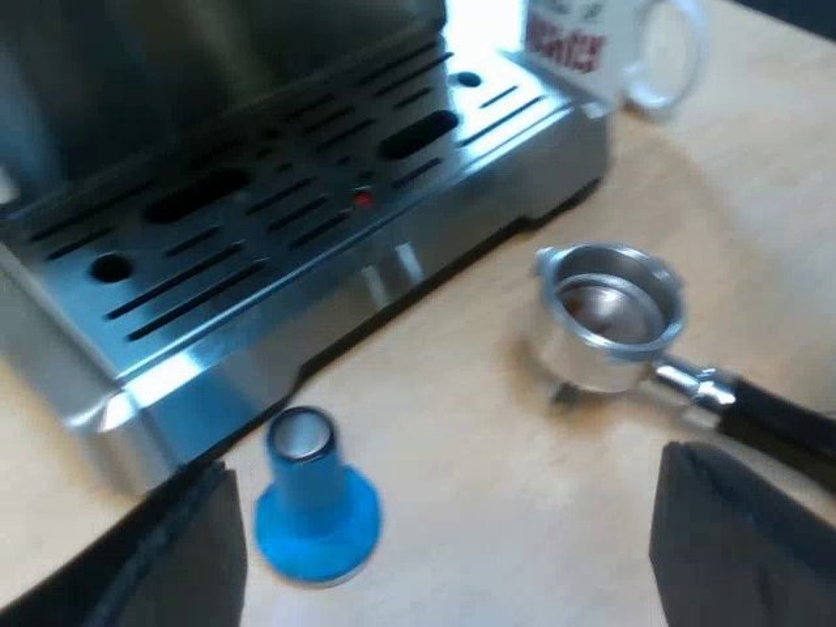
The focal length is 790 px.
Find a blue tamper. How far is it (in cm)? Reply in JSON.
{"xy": [314, 503], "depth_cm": 28.1}
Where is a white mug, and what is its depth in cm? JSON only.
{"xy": [614, 46], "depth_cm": 48.5}
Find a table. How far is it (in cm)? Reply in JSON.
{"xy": [497, 457], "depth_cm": 34.7}
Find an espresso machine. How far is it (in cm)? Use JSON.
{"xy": [301, 222], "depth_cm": 36.0}
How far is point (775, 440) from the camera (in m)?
0.326
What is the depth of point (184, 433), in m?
0.311
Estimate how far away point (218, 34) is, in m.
0.380
